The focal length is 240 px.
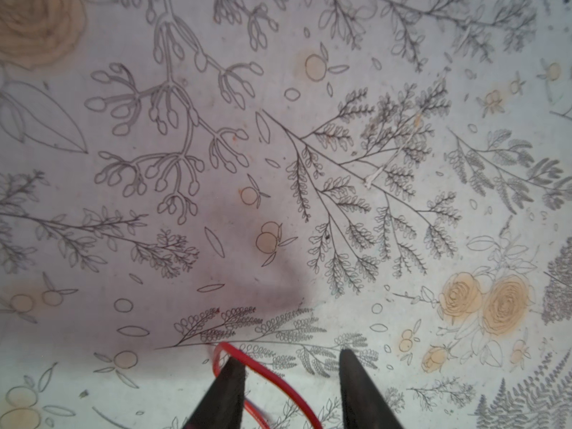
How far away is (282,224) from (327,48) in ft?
0.227

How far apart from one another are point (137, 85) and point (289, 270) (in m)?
0.087

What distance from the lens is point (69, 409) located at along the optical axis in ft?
0.318

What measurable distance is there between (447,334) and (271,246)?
4.82 inches

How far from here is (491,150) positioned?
4.91 inches

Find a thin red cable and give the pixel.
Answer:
(276, 374)

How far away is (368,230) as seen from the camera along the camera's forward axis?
0.116 metres

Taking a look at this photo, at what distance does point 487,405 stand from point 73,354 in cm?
24.7

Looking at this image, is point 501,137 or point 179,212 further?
point 501,137

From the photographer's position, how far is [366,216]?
11.4cm

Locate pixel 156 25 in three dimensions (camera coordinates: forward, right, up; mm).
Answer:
(85, -43, 59)

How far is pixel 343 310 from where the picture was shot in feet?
0.392

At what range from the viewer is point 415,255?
0.124m

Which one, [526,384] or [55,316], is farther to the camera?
[526,384]

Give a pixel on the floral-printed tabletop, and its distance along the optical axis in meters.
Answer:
(331, 111), 0.102 meters

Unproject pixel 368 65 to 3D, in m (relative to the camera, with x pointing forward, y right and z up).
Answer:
(0.103, 0.035, 0.059)

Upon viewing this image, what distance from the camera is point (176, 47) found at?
8.7 centimetres

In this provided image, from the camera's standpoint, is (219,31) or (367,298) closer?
(219,31)

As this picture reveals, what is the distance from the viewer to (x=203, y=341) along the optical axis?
0.105 metres
